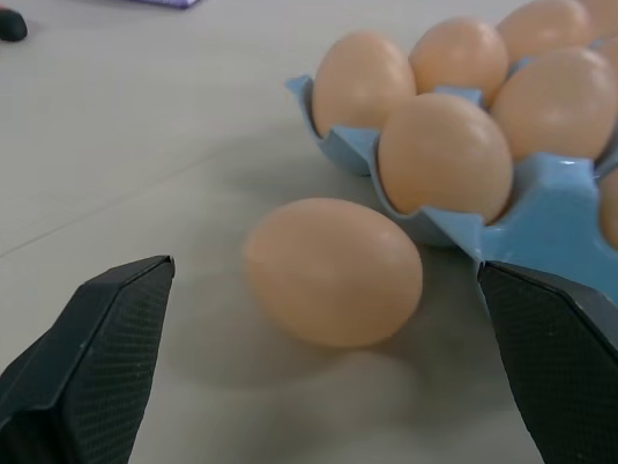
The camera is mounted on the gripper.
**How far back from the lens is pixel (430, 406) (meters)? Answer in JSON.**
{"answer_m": 0.117}

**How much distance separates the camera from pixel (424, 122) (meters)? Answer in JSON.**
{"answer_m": 0.136}

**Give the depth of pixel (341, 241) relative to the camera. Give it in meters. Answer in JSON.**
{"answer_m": 0.113}

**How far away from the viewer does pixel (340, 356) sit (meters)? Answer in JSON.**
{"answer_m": 0.127}

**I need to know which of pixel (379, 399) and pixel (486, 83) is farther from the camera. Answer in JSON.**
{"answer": "pixel (486, 83)"}

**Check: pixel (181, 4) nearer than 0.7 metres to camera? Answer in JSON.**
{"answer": true}

